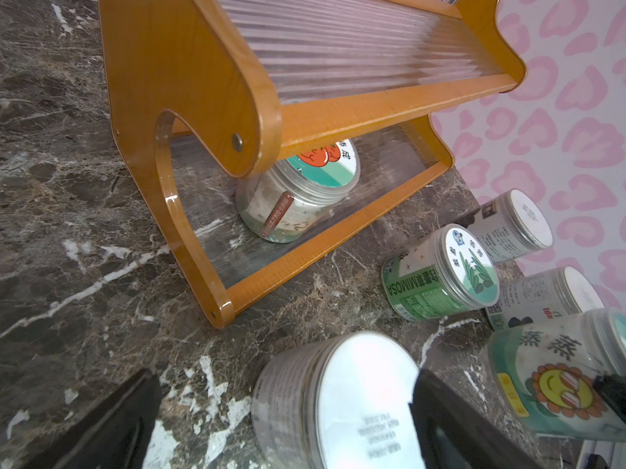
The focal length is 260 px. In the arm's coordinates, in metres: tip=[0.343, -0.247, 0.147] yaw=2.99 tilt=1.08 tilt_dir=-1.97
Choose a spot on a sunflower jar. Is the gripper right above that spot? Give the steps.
Sunflower jar: at (550, 381)
Going straight down, the gripper lands at: (208, 396)
Error right in the picture ≈ 0.240 m
Error up in the picture ≈ 0.009 m
Picture right, in the arm's axes = (cos(yaw), sin(yaw)) = (cos(2.99), sin(2.99)) = (-0.989, 0.151)
Picture up, in the arm's axes = (-sin(yaw), cos(yaw)) = (-0.151, -0.989)
Move = error right × picture right + error up × picture up = 0.240 × (-0.989, 0.151) + 0.009 × (-0.151, -0.989) = (-0.239, 0.027) m
New position = tip + move = (0.343, -0.247) + (-0.239, 0.027) = (0.104, -0.220) m
Distance to move = √((-0.239)² + 0.027²) = 0.241 m
Lined up (within 0.02 m)? 0.241 ≥ 0.02, so no
